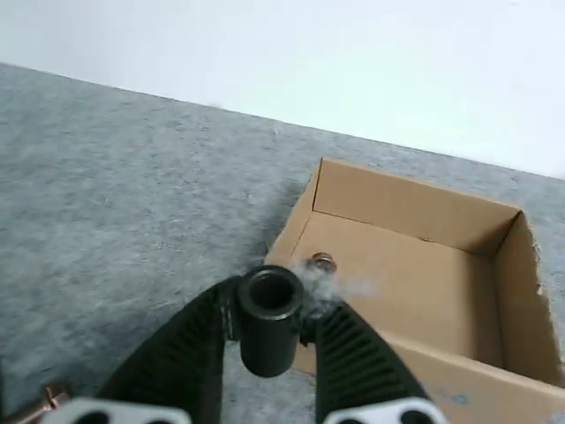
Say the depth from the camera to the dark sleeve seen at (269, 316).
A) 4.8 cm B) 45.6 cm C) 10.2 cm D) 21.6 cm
C) 10.2 cm
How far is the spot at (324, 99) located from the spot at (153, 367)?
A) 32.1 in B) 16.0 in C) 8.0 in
B) 16.0 in
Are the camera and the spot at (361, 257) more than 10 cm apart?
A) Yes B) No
A) Yes
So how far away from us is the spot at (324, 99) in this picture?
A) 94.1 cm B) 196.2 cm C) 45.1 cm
C) 45.1 cm
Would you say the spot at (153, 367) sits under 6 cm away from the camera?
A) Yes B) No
B) No
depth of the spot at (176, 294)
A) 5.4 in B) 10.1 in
B) 10.1 in
